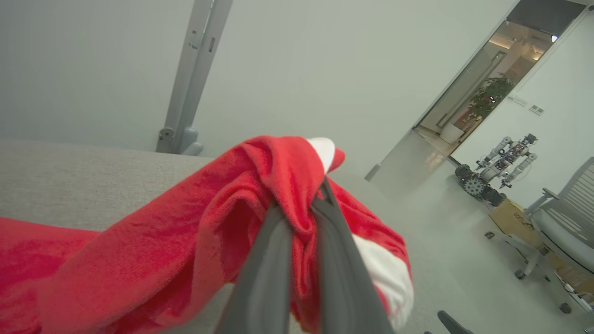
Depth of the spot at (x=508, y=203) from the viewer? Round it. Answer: ~202 centimetres
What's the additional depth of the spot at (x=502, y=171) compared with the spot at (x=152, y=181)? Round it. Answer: ~212 centimetres
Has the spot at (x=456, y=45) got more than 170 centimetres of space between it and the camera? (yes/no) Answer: no
